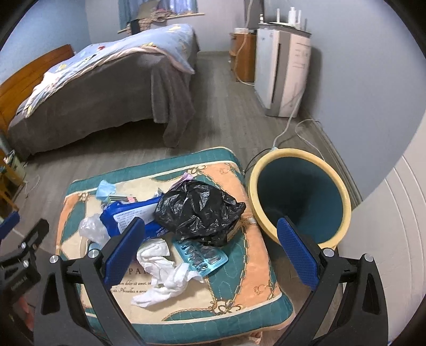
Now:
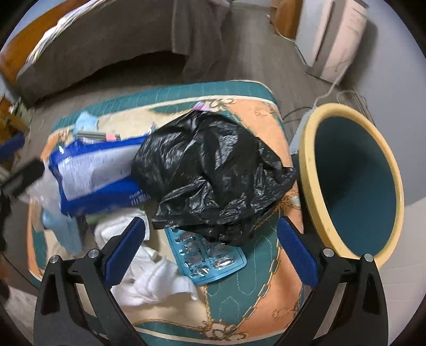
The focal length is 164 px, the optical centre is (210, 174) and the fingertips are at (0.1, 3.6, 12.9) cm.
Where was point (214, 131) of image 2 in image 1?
[196, 190]
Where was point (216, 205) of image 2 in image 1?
[203, 227]
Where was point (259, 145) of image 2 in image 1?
[222, 193]
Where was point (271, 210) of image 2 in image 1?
[236, 227]
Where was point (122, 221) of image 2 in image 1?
[153, 246]
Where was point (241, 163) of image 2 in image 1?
[213, 205]
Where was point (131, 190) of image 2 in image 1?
[156, 228]
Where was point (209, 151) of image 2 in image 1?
[195, 201]
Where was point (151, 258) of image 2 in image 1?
[172, 265]
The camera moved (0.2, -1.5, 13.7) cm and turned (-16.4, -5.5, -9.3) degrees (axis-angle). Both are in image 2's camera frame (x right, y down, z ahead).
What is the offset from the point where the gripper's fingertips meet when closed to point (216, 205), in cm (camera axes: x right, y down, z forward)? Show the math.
Same point in image 1: (203, 227)
Lens distortion: too large to triangulate
Depth ≈ 12.5 cm
Right of the camera = (x − centre x) × depth / focal length = (216 − 210) × 12.5 / 164 = 0.5 cm
Down from the camera = (y − centre y) × depth / focal length = (205 − 174) × 12.5 / 164 = 2.4 cm
Offset = (right, down, depth) − fingertips = (0.5, 2.4, 12.5) − (0.1, 3.6, 12.9) = (0.4, -1.2, -0.4) cm
Would closing now pinch that exact spot? maybe
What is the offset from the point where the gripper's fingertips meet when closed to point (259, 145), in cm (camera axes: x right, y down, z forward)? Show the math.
Same point in image 1: (222, 193)
Lens distortion: too large to triangulate
Depth ≈ 15.4 cm
Right of the camera ≈ 4.8 cm
Down from the camera ≈ -2.9 cm
Offset = (right, down, depth) − fingertips = (4.8, -2.9, 15.4) − (0.1, 3.6, 12.9) = (4.7, -6.5, 2.5) cm
Would closing now pinch that exact spot? no
